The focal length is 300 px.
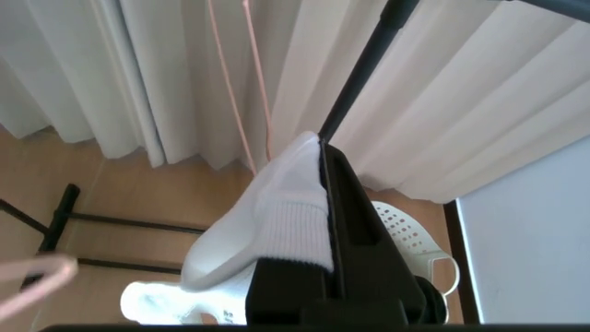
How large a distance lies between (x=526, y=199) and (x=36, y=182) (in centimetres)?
185.4

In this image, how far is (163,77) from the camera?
869 mm

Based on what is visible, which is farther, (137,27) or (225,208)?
(225,208)

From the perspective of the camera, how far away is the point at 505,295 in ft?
3.662

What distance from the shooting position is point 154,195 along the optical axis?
1222 millimetres

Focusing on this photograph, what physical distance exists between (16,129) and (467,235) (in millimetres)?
1868

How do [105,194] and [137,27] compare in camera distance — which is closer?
[137,27]

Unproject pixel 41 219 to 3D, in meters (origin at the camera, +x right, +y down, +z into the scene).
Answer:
(-0.927, 0.198, 1.075)

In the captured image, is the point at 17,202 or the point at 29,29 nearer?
the point at 29,29

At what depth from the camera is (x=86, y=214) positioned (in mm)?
1123

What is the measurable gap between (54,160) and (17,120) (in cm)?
21.7

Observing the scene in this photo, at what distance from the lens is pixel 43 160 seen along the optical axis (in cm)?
117.9

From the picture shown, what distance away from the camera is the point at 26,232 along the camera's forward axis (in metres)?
1.049

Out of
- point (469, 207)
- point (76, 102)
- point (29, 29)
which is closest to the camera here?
point (29, 29)

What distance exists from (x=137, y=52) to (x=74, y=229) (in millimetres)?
751

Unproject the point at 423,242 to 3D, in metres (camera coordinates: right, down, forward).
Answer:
(0.488, 0.282, 1.095)

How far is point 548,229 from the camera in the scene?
38.73 inches

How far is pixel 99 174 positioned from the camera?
47.46 inches

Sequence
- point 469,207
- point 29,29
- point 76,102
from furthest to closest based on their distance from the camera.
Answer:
point 469,207 → point 76,102 → point 29,29

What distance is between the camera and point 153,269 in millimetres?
1094

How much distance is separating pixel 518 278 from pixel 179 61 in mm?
1371

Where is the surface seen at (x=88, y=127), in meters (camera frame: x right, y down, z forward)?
(-0.753, -0.142, 1.080)

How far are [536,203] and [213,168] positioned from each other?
1264 mm
